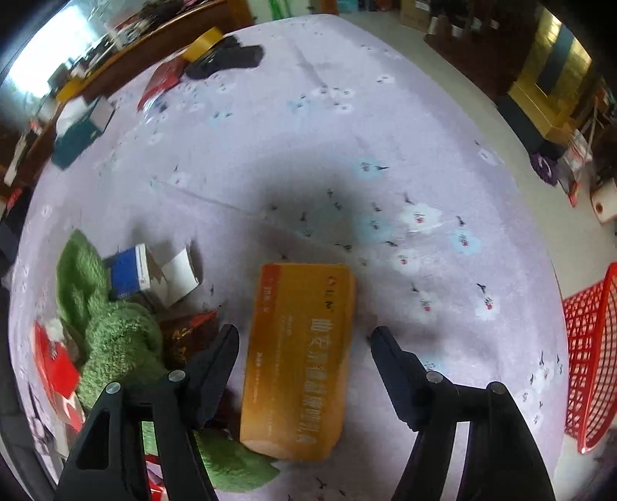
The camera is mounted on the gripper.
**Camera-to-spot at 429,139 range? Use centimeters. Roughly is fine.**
Approximately 15 centimetres

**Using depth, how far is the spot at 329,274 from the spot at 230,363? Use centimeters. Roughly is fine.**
Approximately 6 centimetres

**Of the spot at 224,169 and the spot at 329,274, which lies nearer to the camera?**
The spot at 329,274

